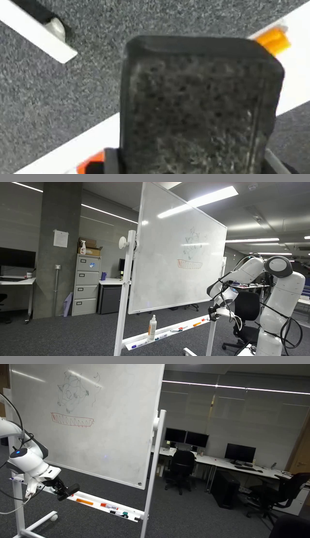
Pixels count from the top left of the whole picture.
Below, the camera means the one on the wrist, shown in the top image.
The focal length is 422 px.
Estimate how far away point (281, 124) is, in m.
1.871
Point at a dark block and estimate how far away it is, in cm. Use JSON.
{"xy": [201, 110], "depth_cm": 13.9}
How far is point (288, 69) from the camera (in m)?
0.372
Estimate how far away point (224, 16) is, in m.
1.335
